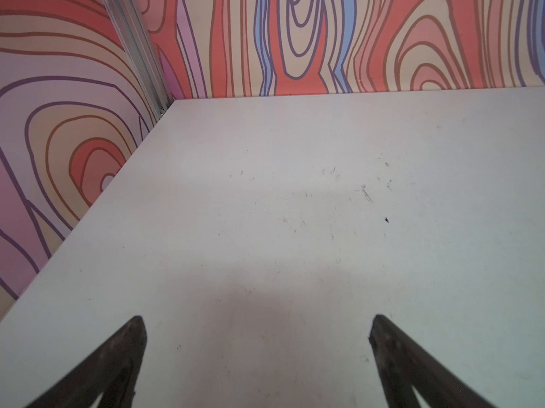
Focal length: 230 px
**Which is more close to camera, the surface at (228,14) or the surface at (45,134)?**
The surface at (45,134)

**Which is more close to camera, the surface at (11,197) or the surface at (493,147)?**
The surface at (11,197)

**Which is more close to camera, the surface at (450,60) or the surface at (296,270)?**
The surface at (296,270)

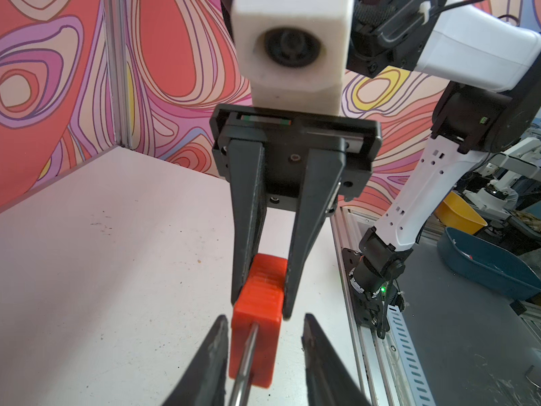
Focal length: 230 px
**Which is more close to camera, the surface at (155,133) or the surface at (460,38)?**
The surface at (460,38)

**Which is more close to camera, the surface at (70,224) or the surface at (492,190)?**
The surface at (70,224)

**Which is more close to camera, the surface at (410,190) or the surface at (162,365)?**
The surface at (162,365)

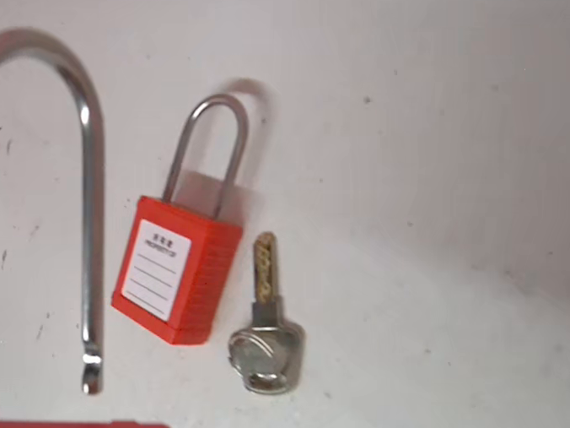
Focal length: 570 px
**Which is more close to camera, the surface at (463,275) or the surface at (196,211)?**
The surface at (463,275)

